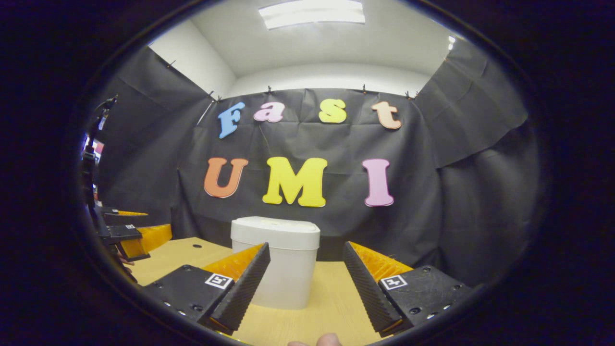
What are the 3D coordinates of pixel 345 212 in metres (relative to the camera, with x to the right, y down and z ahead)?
(0.190, 0.205, 0.775)

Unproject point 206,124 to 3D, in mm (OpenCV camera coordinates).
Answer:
(-912, -542, 1051)

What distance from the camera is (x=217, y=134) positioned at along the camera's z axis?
1.022 metres

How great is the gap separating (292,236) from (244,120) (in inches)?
43.18

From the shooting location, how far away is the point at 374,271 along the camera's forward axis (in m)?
0.090

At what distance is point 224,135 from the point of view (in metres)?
1.010

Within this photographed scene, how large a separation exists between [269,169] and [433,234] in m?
1.117

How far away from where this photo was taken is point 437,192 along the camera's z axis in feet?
2.269

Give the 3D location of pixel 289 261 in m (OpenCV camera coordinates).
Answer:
(-0.044, 0.201, 0.280)

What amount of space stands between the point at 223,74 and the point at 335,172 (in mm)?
2545

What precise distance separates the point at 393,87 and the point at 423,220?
1865mm

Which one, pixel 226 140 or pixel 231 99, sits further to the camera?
pixel 231 99

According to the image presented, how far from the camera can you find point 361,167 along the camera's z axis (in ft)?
2.739

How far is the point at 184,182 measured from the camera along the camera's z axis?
0.864 m

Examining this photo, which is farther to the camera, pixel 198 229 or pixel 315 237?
pixel 198 229

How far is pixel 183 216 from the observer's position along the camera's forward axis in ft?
2.668

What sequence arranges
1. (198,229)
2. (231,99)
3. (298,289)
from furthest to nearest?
(231,99), (198,229), (298,289)

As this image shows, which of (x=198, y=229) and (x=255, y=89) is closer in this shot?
(x=198, y=229)

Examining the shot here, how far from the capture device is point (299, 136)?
37.39 inches

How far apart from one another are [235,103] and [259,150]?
0.692 metres

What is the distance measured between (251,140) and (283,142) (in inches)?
9.74

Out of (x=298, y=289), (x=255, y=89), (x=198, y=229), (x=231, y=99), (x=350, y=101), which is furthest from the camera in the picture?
(x=255, y=89)

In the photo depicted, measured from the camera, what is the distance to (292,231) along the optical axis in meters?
0.291
